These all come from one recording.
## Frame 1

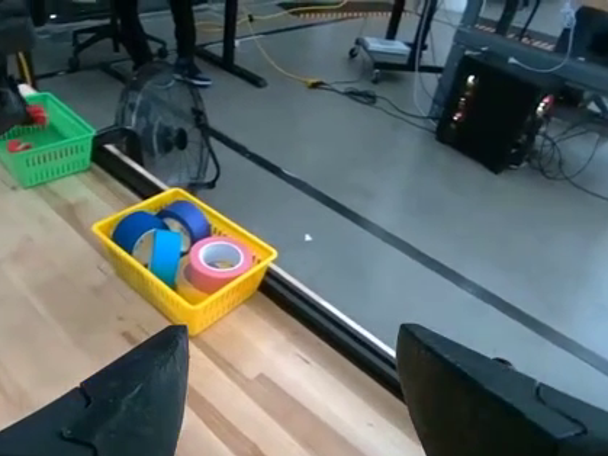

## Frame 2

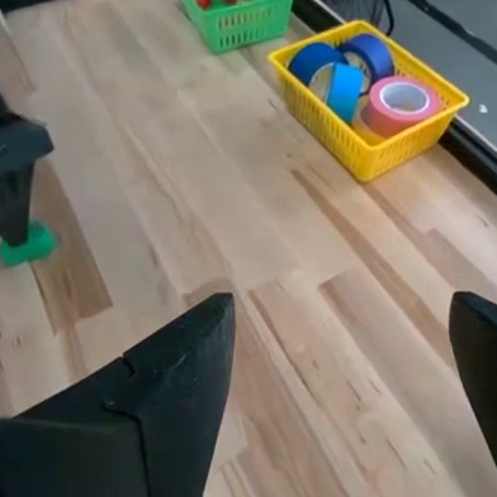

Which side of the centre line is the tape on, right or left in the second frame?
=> right
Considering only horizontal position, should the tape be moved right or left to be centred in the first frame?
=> right
